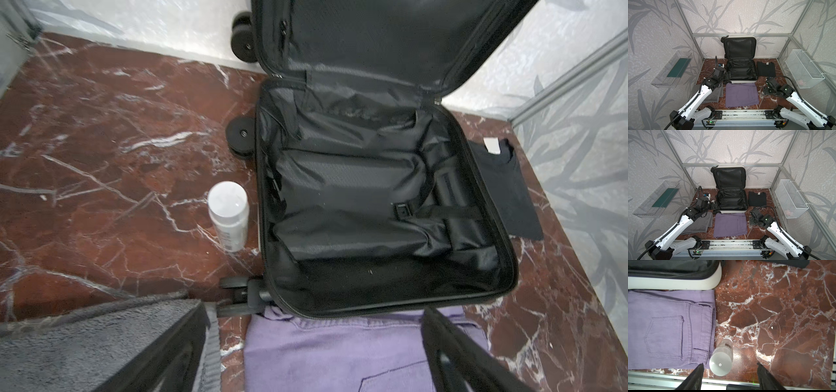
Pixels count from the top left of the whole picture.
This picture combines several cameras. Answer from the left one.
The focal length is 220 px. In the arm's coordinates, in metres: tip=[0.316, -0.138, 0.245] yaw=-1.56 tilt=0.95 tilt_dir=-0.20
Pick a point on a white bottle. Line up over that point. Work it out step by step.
White bottle: at (228, 214)
Where the gripper would land: (265, 315)
Offset right in the picture ~ -0.050 m
Offset up in the picture ~ 0.081 m
Picture right, in the arm's axes = (cos(yaw), sin(yaw)) = (cos(-1.56), sin(-1.56)) = (0.011, -1.000)
Picture up, in the arm's axes = (-sin(yaw), cos(yaw)) = (1.000, 0.011)
Move = offset right * picture right + offset up * picture up = -0.050 * (0.011, -1.000) + 0.081 * (1.000, 0.011) = (0.080, 0.051) m
New position = tip + move = (0.316, -0.138) + (0.080, 0.051) = (0.396, -0.087) m
Distance to move = sqrt(0.080**2 + 0.051**2) = 0.095 m
Already lined up (within 0.02 m)? 0.095 >= 0.02, so no
